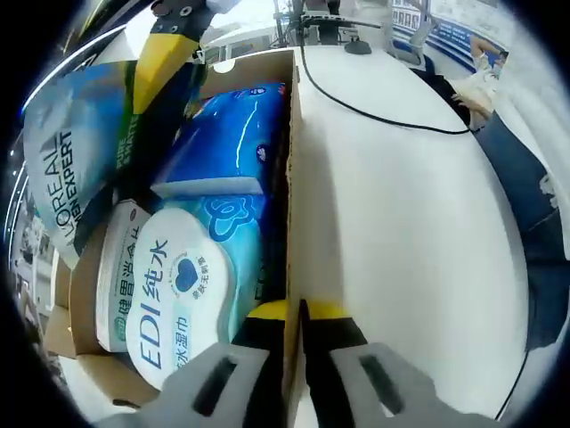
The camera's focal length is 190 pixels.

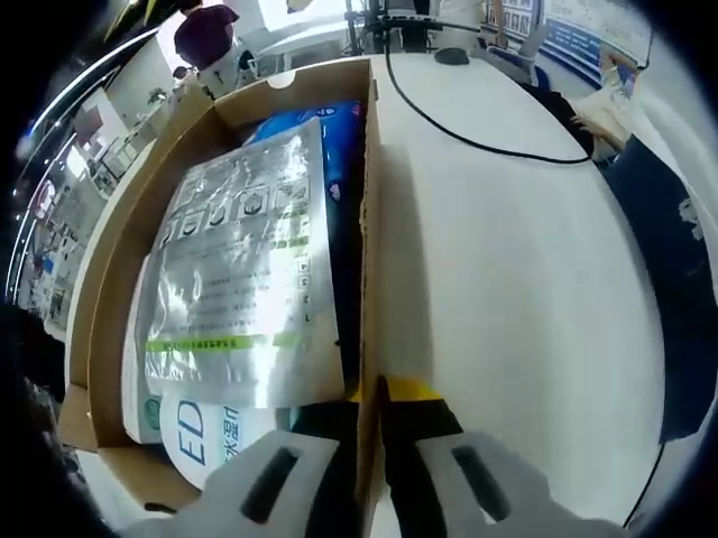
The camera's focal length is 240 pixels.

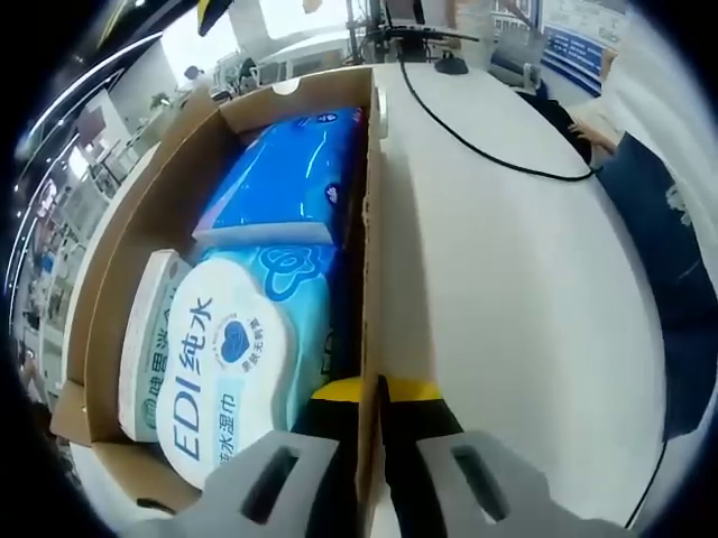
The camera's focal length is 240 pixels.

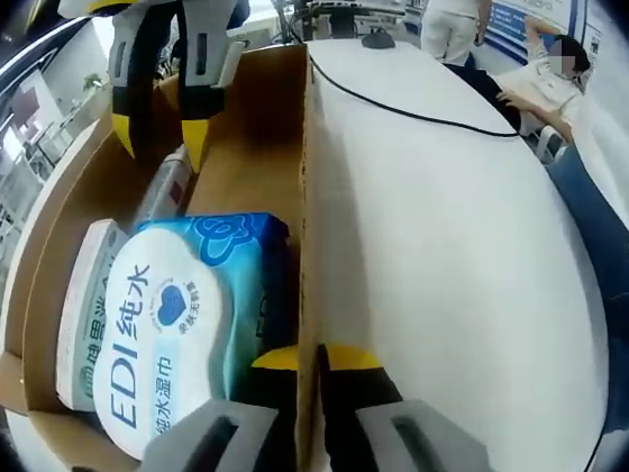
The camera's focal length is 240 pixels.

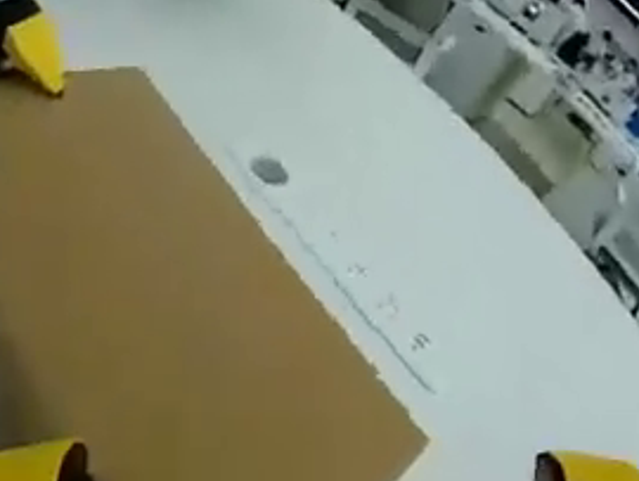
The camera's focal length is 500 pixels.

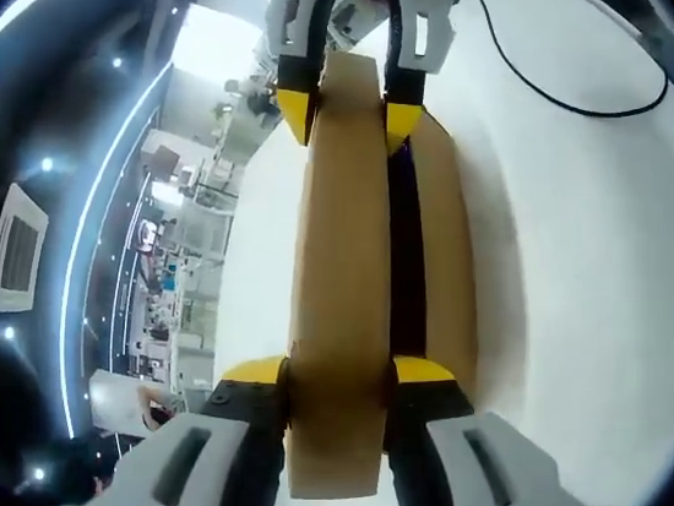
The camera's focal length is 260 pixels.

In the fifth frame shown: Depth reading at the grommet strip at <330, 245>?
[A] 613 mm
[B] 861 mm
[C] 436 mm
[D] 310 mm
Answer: C
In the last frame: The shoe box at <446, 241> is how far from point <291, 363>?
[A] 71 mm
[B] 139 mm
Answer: B
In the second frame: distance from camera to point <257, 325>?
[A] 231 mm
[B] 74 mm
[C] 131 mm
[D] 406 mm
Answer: B
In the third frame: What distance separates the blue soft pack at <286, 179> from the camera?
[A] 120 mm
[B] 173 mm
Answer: A
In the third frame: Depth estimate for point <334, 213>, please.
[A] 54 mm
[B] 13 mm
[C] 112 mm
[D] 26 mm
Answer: C
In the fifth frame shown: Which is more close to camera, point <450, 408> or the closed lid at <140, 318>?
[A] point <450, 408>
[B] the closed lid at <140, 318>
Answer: B
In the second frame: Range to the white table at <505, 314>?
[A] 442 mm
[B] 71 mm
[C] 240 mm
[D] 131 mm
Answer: D
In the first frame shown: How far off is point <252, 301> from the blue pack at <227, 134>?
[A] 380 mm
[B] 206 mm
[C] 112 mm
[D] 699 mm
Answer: C
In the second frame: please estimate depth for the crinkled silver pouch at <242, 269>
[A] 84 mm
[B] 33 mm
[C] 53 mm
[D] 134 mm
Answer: A
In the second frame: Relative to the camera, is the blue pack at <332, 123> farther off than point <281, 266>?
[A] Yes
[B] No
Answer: A
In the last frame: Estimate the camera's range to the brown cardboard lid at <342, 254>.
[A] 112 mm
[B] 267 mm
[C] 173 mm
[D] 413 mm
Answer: A
